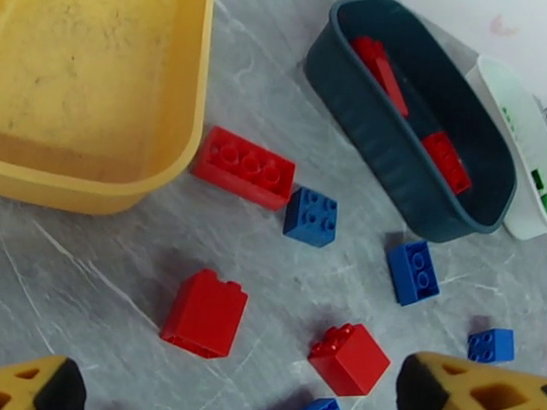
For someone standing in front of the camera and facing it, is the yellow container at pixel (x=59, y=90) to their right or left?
right
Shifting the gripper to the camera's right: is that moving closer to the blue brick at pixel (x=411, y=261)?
yes
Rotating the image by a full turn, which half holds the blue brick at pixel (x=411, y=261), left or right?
right
